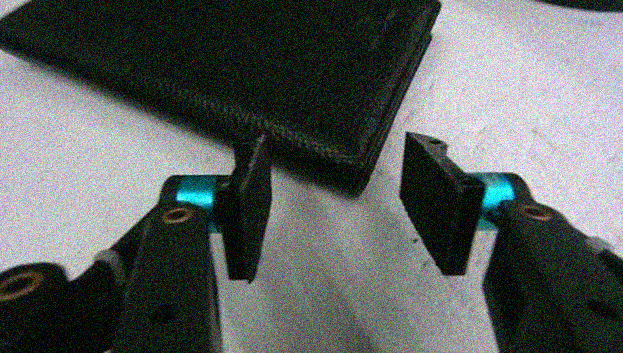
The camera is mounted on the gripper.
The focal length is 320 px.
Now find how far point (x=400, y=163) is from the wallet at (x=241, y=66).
Approx. 7.1 cm.
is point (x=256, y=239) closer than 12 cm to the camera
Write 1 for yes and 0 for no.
1
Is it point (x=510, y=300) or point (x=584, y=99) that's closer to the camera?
Point (x=510, y=300).
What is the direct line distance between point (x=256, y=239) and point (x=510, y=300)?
Approx. 5.8 cm.
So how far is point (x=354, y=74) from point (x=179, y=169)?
Approx. 7.7 cm.
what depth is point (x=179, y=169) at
Approx. 12.7 cm.
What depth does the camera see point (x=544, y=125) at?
Approx. 12.2 cm.
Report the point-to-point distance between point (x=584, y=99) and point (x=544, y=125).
Approx. 2.2 cm.
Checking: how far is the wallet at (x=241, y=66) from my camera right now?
Approx. 12.3 cm.
